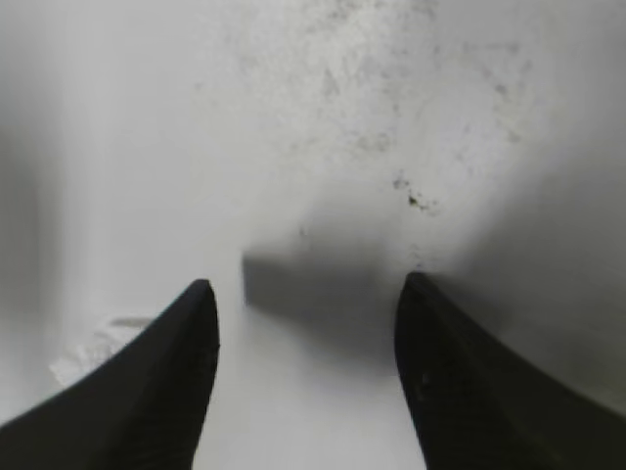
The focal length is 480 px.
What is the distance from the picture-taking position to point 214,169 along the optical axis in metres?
0.125

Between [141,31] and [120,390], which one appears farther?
[141,31]

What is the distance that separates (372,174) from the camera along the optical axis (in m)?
0.111

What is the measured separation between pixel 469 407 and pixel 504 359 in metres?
0.012

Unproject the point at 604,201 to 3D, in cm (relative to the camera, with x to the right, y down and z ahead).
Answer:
(5.8, -0.3, 9.8)

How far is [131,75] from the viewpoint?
0.392 ft

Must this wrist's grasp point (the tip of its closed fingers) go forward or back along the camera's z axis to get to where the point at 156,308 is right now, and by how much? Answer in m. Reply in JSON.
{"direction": "forward", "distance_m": 0.035}

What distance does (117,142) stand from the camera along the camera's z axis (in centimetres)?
13.0

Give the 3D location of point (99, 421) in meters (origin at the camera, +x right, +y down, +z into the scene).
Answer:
(-0.029, 0.028, 0.065)

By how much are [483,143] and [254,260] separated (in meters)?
0.068

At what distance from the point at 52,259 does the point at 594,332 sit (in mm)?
161

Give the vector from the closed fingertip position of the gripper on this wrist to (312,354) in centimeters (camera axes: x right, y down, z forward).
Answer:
(0.0, 1.6, 2.3)

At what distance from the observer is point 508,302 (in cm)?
11.4

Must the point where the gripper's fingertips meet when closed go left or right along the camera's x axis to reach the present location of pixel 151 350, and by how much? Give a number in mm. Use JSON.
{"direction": "left", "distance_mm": 28}

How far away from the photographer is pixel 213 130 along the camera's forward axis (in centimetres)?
11.9

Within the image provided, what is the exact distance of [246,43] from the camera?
10.6 cm

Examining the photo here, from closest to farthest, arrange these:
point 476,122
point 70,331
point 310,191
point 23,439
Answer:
point 23,439, point 476,122, point 310,191, point 70,331

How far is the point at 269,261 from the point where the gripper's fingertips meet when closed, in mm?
21

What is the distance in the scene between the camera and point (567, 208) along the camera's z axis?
101 millimetres

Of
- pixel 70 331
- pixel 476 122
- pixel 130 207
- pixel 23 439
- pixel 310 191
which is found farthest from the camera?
pixel 70 331

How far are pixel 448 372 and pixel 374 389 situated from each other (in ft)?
0.200

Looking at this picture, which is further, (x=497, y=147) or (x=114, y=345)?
(x=114, y=345)

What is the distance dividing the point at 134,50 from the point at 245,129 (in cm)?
3.3

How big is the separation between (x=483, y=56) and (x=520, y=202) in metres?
0.032

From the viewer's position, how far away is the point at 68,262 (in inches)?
6.30

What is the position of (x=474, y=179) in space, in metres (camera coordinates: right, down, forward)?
(0.035, -0.008, 0.104)

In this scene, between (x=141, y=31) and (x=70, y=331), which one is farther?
(x=70, y=331)
